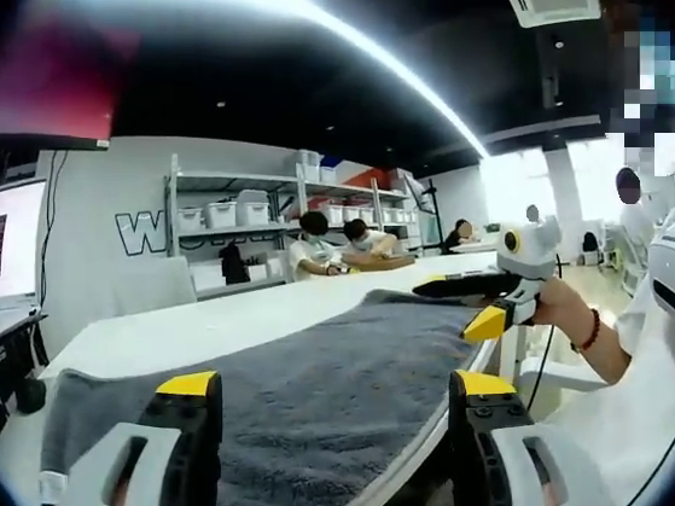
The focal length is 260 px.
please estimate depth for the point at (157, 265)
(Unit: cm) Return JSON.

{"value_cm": 102.3}

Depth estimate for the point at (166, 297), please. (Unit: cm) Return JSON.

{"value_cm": 100.5}

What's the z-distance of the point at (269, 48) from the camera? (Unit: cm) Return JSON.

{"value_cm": 174.0}

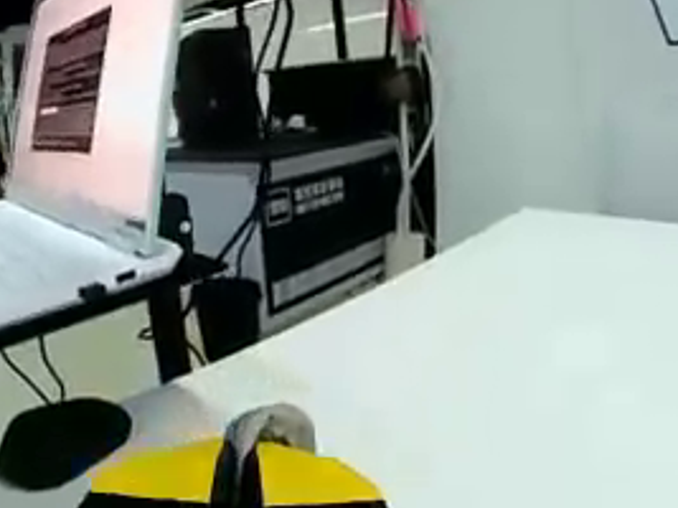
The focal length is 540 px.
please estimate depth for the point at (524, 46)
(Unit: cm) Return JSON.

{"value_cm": 222.8}

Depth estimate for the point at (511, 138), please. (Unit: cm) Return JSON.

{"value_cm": 236.8}

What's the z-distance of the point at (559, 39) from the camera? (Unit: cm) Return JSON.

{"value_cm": 213.2}

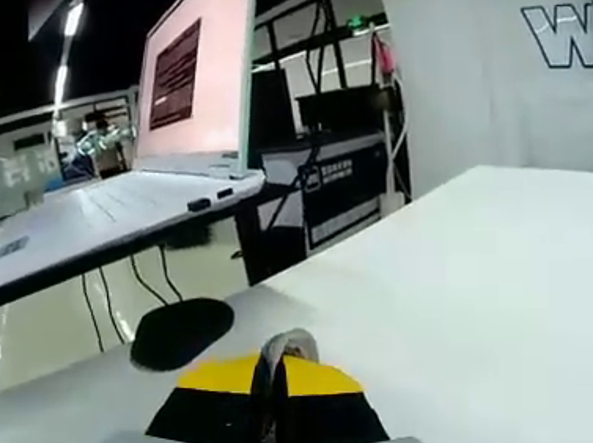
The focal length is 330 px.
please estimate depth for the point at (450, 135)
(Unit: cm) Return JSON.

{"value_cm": 216.3}

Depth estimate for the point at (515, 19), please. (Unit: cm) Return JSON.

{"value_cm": 157.8}

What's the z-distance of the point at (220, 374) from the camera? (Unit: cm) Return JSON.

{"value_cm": 9.1}

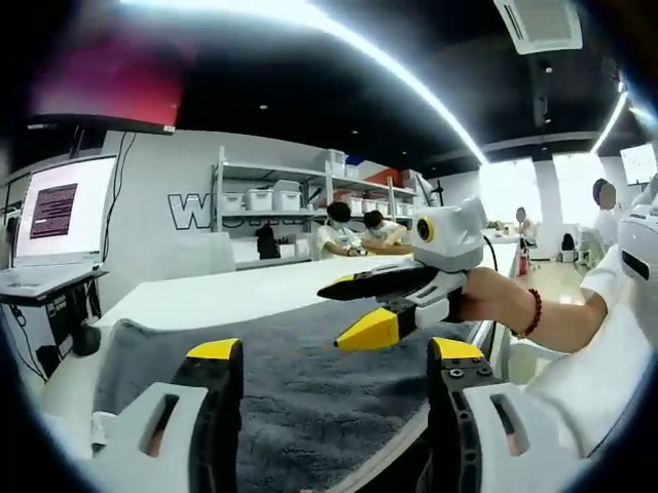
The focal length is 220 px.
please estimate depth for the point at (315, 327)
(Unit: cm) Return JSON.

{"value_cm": 28.4}

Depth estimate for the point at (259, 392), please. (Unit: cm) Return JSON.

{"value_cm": 14.6}

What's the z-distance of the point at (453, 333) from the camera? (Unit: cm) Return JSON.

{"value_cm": 22.6}

